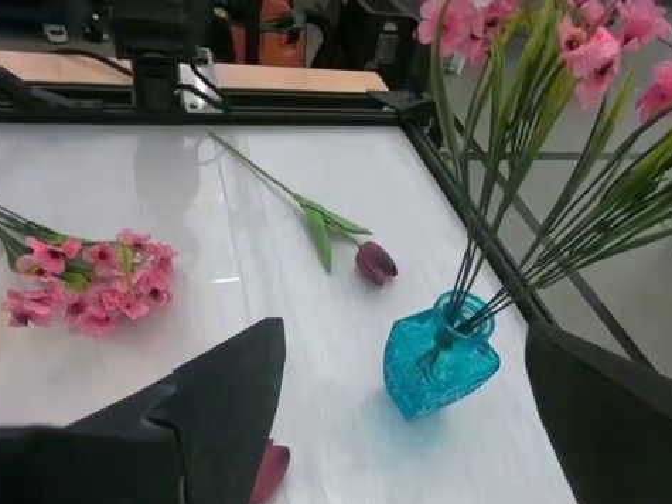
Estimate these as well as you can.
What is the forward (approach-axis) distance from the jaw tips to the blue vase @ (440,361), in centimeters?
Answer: 19.9 centimeters
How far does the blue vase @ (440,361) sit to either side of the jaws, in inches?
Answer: right 1.8 inches
